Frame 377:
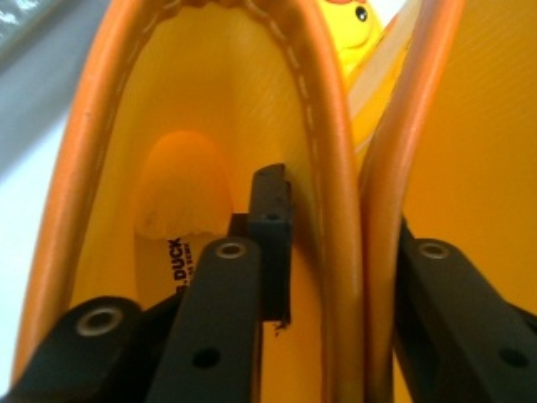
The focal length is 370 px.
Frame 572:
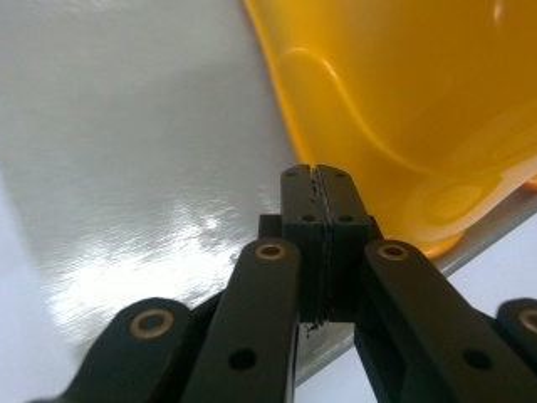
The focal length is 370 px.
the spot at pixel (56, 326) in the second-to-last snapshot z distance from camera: 6.2 centimetres
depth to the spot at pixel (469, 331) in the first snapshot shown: 5.4 centimetres
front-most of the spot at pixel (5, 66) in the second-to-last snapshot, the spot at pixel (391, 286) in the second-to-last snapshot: The spot at pixel (391, 286) in the second-to-last snapshot
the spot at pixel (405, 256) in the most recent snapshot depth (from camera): 7.6 centimetres
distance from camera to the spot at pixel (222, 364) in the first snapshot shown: 5.1 centimetres
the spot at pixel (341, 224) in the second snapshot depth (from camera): 8.5 centimetres
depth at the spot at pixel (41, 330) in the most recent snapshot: 26.8 centimetres
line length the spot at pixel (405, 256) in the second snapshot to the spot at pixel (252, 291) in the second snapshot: 3.4 centimetres
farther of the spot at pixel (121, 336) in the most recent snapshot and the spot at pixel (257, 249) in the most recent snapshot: The spot at pixel (257, 249) in the most recent snapshot
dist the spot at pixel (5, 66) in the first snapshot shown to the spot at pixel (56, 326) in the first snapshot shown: 21.9 centimetres
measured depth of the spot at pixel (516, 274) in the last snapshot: 35.1 centimetres
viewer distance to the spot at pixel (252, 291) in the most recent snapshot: 6.6 centimetres
